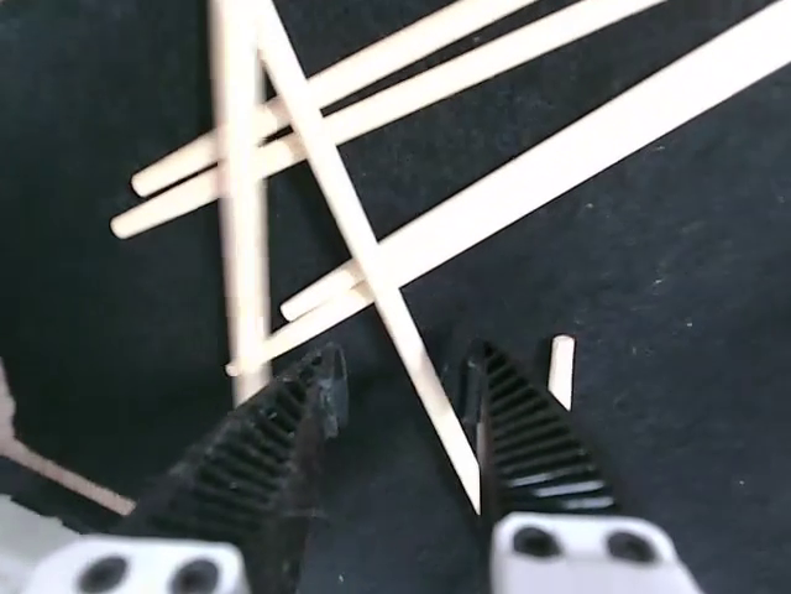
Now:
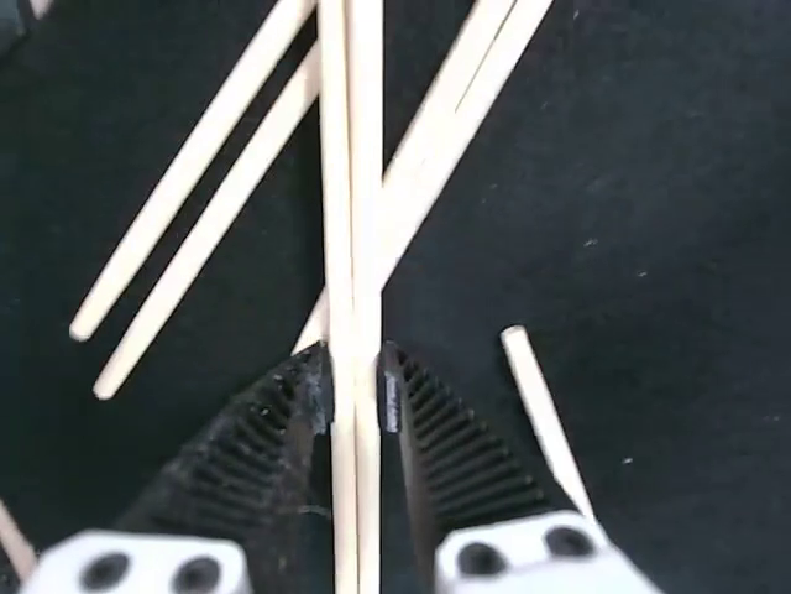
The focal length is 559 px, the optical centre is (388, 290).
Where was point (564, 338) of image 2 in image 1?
[601, 356]
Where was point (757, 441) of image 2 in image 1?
[719, 491]
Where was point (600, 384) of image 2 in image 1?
[614, 405]
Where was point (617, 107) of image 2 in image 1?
[733, 167]
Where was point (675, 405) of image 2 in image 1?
[668, 442]
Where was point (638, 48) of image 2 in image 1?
[771, 122]
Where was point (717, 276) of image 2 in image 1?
[749, 343]
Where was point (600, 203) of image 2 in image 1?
[682, 248]
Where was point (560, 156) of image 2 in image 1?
[667, 194]
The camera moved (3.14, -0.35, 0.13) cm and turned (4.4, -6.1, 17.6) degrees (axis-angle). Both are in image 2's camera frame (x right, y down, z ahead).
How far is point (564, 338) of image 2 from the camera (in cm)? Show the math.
In image 1: (601, 356)
Lens distortion: small
Without the rotation = (601, 356) rotated by (-4.4, 6.1, -17.6) degrees = (691, 322)
Disparity in x = 691 - 564 = 127 px
Pixels from centre = 691 - 388 = 303 px
Depth = (focal length * move right - pixels from centre * move ahead) / disparity = (559 * 3.14 - 303 * 0.13) / 127 = (1755.26 - 39.39) / 127 = 1715.87 / 127 = 13.5 cm
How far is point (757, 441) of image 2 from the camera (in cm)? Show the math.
In image 1: (719, 491)
Lens distortion: small
Without the rotation = (719, 491) rotated by (-4.4, 6.1, -17.6) degrees = (873, 426)
Disparity in x = 873 - 757 = 116 px
Pixels from centre = 873 - 388 = 485 px
Depth = (focal length * move right - pixels from centre * move ahead) / disparity = (559 * 3.14 - 485 * 0.13) / 116 = (1755.26 - 63.05) / 116 = 1692.21 / 116 = 14.6 cm
